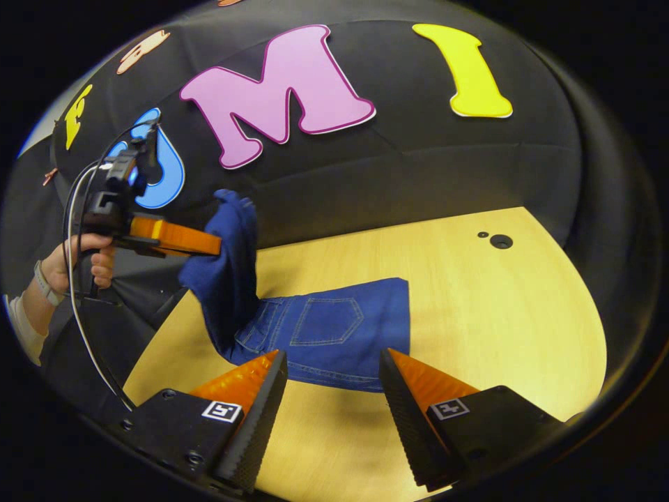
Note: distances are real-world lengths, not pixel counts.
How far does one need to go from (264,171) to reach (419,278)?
16.41 inches

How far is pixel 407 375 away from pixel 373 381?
18.1 centimetres

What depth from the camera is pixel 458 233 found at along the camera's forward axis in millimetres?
464

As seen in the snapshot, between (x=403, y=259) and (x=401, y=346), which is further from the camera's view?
(x=403, y=259)

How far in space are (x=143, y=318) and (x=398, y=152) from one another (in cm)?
112.5

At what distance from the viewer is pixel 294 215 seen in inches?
22.03

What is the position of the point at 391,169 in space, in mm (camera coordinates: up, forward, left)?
(194, 432, -122)

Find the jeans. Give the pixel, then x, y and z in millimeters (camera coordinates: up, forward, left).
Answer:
[352,333], at (-147, 330, -29)

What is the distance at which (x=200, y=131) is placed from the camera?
0.378 metres

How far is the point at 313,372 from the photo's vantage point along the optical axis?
283mm

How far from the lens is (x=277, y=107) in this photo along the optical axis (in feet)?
1.126

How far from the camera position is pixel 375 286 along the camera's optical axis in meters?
0.405

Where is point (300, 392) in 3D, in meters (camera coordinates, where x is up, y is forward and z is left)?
(-0.236, 0.265, 0.047)

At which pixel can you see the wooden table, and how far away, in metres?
(506,314), 0.261 metres

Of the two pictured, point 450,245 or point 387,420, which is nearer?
point 387,420

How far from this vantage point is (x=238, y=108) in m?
0.342

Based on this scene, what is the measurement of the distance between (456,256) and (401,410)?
0.407m

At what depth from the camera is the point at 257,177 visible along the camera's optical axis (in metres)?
0.470

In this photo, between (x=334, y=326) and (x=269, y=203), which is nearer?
(x=334, y=326)

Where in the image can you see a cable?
(79, 335)
